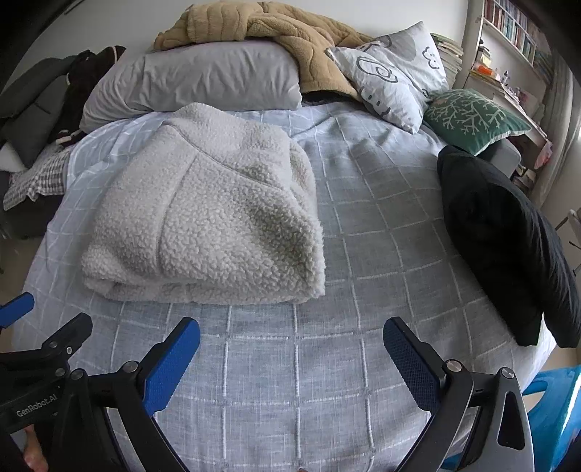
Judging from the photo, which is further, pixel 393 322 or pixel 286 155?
pixel 286 155

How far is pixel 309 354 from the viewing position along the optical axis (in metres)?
0.188

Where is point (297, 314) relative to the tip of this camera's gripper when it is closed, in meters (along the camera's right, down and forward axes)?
(0.005, 0.026, 0.083)

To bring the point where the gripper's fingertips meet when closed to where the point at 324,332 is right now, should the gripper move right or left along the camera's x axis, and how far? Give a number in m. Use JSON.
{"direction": "right", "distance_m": 0.030}

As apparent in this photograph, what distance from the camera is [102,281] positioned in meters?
0.167

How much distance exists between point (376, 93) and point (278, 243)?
0.613 metres

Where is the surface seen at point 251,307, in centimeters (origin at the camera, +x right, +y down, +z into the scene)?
(-4.0, 5.7, 21.3)

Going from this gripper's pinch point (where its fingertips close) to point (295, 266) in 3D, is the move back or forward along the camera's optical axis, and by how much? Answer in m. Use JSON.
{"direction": "forward", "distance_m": 0.029}

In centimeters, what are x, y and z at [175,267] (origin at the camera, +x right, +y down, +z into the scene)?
(-8.8, 1.3, 15.3)

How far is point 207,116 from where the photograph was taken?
270mm

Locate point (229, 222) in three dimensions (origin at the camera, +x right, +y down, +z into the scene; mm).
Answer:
(-49, -22, 170)

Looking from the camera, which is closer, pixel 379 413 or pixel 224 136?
pixel 379 413

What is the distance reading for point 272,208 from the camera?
0.567 feet

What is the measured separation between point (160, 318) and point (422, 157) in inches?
21.81

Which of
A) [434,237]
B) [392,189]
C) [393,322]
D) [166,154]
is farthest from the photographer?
[392,189]

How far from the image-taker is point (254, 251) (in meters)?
0.162

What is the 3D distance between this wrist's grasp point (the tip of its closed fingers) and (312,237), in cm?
5.5

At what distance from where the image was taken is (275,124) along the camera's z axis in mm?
472

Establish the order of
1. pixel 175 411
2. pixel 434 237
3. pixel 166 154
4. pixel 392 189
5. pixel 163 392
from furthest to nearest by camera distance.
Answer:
pixel 392 189 > pixel 434 237 > pixel 166 154 > pixel 175 411 > pixel 163 392

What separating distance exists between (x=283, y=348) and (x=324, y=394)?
0.189ft

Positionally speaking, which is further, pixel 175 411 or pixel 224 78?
pixel 224 78

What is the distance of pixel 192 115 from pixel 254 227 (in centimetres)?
24.2

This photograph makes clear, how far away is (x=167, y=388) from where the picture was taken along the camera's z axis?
2.53 inches

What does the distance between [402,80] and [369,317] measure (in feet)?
2.363

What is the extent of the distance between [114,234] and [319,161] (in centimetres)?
36.8

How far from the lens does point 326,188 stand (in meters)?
0.354

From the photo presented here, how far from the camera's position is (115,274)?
0.159 m
